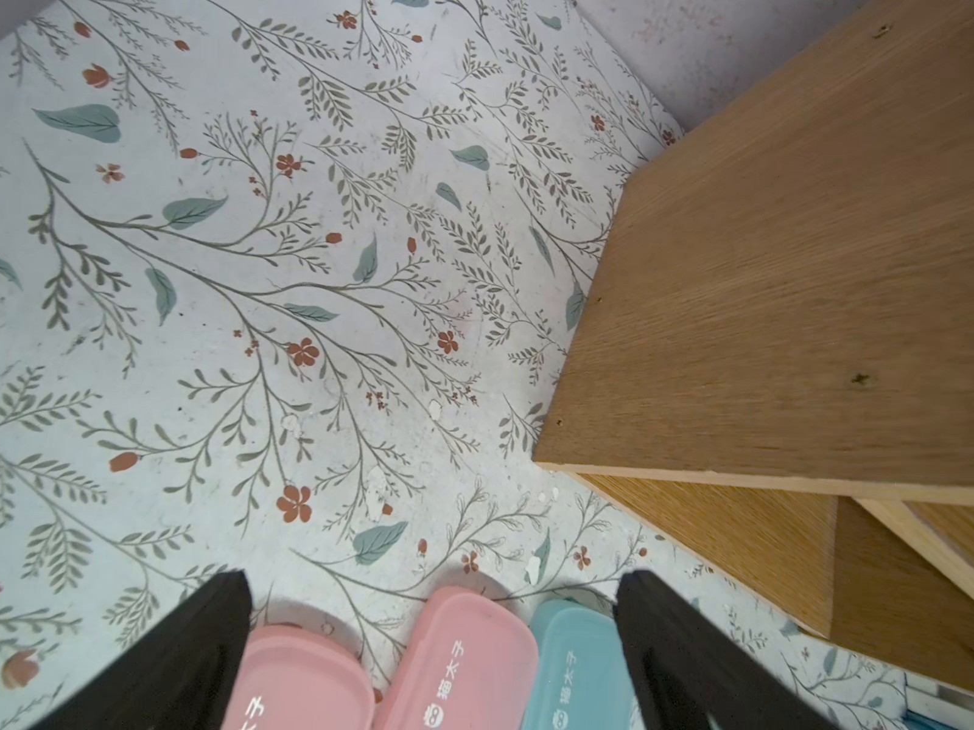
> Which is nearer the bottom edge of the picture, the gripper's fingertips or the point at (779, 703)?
The point at (779, 703) is closer to the bottom edge than the gripper's fingertips.
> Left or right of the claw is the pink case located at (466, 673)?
Right, judging by the image.
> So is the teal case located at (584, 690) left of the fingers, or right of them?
For the teal case located at (584, 690), it's right.
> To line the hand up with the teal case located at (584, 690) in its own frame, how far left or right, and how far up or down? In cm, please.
Shift 8.1 centimeters to the right and 17.9 centimeters down.
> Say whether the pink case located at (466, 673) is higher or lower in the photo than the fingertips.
In the photo, the pink case located at (466, 673) appears lower than the fingertips.
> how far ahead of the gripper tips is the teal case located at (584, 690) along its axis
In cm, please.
That'd be 6.8 centimeters.
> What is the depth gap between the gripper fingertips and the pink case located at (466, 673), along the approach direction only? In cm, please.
5.9 centimeters.
